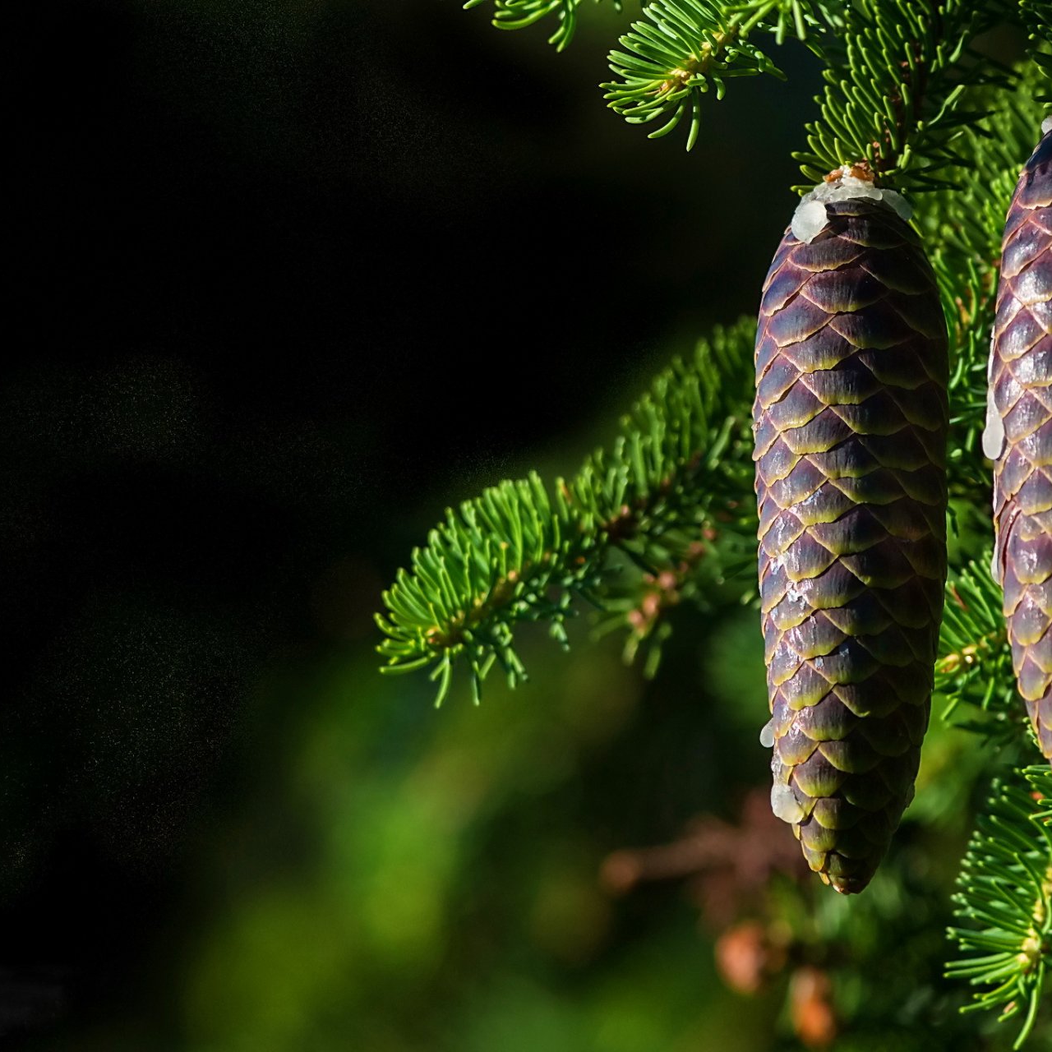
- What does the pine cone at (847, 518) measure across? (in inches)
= 1.1
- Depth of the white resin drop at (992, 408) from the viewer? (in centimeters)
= 28.0
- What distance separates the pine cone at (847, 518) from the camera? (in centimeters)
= 28.3
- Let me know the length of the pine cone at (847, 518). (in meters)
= 0.104
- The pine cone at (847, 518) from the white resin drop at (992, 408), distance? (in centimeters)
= 2.6
